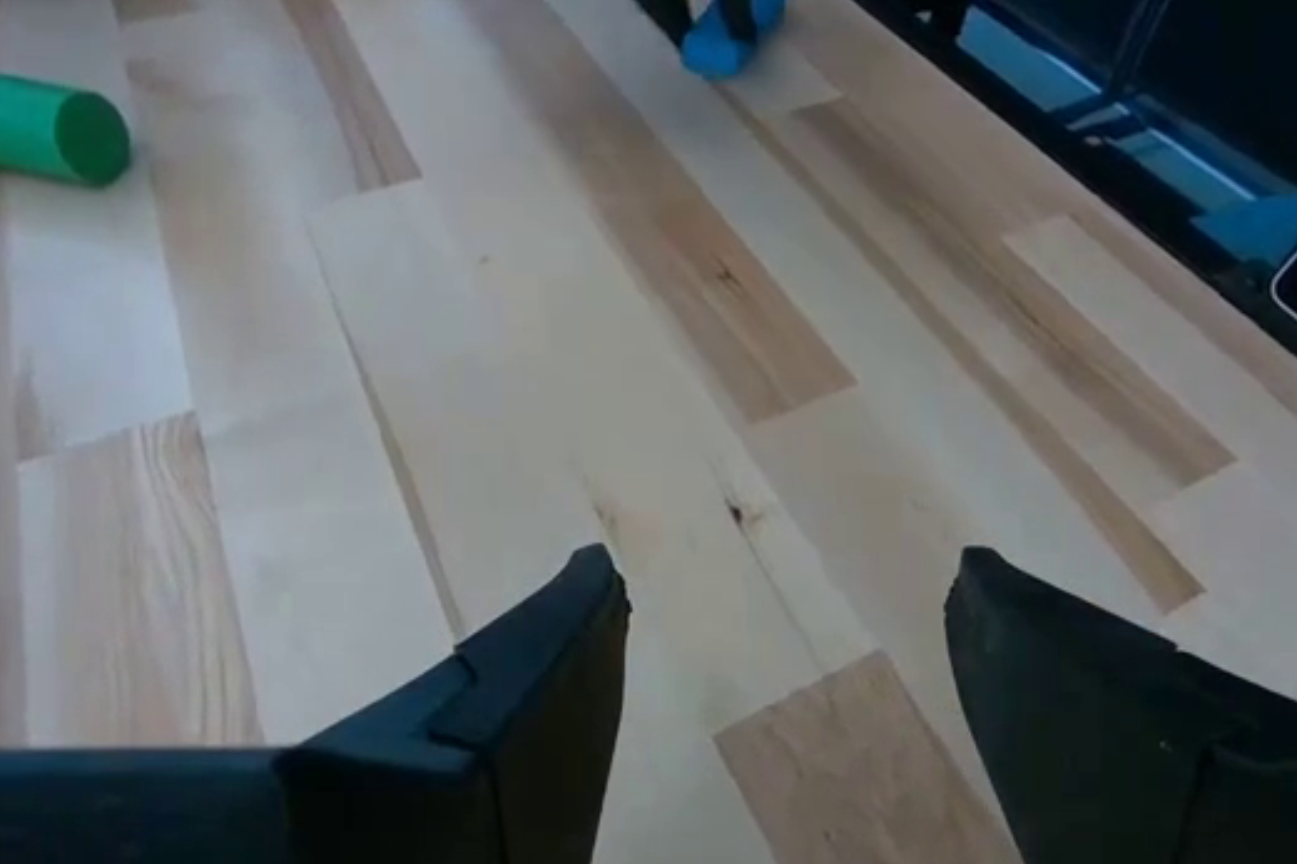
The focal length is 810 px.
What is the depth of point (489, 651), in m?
0.074
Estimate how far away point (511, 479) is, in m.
0.217
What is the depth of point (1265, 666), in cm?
19.8
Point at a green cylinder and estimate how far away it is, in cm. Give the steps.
Location: (1, 120)
Edges: (5, 168), (24, 80)
Size in pixels = √((24 - 5)² + (168 - 80)²) = 90 px
Real size ≈ 3.0 cm
Distance from the camera = focal length · real size / size in pixels = 810 · 3.0 / 90 = 27.0 cm
